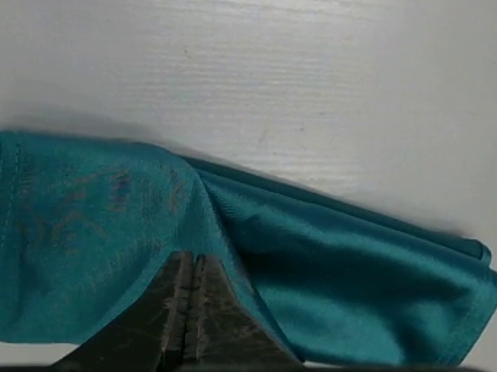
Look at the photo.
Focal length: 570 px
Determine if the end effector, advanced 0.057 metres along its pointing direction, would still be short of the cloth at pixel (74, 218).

nope

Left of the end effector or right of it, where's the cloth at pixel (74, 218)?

left

